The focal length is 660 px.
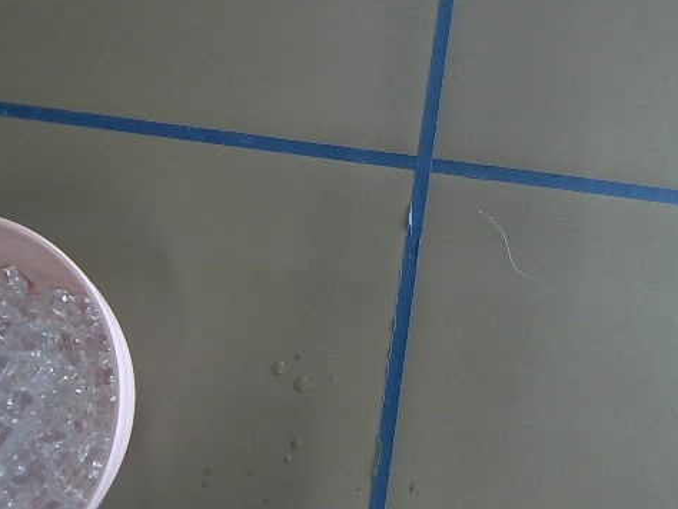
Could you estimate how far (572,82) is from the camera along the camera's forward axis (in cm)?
45.1

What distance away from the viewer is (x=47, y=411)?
1.257 feet

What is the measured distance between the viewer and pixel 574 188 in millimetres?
436

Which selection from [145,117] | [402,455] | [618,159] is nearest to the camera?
[402,455]

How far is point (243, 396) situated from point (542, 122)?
27.1cm

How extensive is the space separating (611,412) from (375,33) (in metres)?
0.301

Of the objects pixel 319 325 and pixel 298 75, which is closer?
pixel 319 325

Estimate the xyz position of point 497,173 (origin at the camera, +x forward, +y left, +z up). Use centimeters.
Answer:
(44.1, -10.7, 5.5)

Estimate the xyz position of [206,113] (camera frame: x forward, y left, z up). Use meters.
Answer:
(0.464, 0.091, 0.097)

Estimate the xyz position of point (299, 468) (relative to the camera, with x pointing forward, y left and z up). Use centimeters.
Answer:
(41.2, 2.4, -13.2)

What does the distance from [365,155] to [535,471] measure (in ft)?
0.761

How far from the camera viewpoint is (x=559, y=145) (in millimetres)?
442

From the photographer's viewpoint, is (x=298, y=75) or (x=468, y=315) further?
(x=298, y=75)

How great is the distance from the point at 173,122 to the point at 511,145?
23.2 cm

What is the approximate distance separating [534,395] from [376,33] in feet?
0.886

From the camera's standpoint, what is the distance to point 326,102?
45.9cm

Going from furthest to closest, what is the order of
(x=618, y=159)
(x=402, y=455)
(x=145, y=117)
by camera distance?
1. (x=145, y=117)
2. (x=618, y=159)
3. (x=402, y=455)

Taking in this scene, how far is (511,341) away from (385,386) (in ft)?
0.282

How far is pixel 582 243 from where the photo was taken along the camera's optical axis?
1.403 feet

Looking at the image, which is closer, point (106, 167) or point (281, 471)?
point (281, 471)

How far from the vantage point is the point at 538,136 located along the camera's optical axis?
0.445 meters

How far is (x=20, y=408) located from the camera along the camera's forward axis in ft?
1.246

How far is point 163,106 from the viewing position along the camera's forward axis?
18.37 inches
